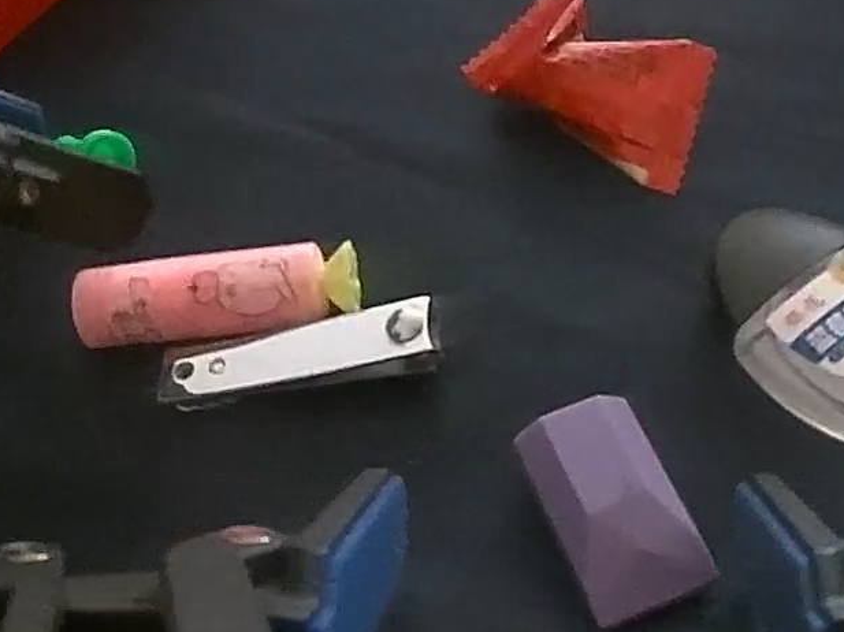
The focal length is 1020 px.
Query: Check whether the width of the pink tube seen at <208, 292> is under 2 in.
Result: Yes.
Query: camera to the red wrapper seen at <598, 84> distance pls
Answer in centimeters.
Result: I'd estimate 22.3 cm.
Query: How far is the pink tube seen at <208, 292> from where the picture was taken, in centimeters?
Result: 19.3 cm, roughly.
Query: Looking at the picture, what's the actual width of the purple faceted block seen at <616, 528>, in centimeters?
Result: Something like 2.1 cm.
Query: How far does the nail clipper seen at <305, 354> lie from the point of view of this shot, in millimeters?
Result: 187 mm.
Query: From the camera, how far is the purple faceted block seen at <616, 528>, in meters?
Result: The purple faceted block seen at <616, 528> sits about 0.161 m away.
